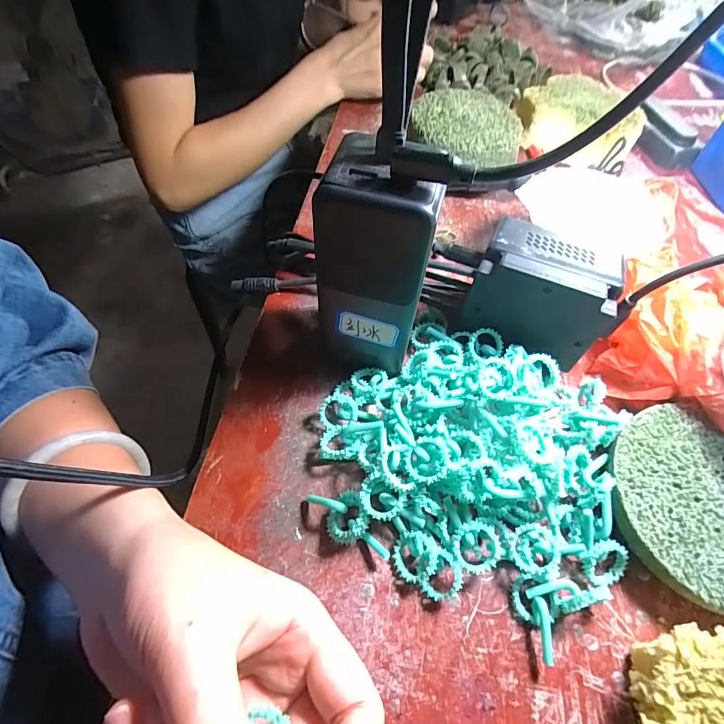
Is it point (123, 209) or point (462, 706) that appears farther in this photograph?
point (123, 209)

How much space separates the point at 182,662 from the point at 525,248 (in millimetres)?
247

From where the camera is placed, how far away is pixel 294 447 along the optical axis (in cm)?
24.5

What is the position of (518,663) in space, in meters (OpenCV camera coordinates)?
(0.073, 0.140, 0.193)

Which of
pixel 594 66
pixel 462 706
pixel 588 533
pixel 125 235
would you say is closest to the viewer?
pixel 462 706

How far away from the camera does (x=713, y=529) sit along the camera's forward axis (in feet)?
0.683

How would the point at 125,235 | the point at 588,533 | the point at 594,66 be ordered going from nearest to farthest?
the point at 588,533 → the point at 594,66 → the point at 125,235

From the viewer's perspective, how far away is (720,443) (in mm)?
235

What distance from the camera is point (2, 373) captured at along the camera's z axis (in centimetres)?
24.4

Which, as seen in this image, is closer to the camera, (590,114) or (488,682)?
(488,682)

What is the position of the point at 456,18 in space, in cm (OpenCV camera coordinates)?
(15.4, -55.8, 67.5)

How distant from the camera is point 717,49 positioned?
1.864 ft

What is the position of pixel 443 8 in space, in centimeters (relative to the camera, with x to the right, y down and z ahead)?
(12.1, -52.9, 62.2)

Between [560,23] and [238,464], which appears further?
[560,23]

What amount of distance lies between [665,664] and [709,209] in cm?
32.3

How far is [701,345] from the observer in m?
0.240

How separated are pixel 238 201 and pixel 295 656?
1.891 feet

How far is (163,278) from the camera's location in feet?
4.561

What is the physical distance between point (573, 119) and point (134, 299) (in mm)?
1349

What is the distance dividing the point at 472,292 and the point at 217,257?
0.474m

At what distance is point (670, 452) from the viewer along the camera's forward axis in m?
0.231

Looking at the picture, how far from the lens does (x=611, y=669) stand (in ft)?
0.633

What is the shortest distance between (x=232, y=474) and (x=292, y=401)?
56mm
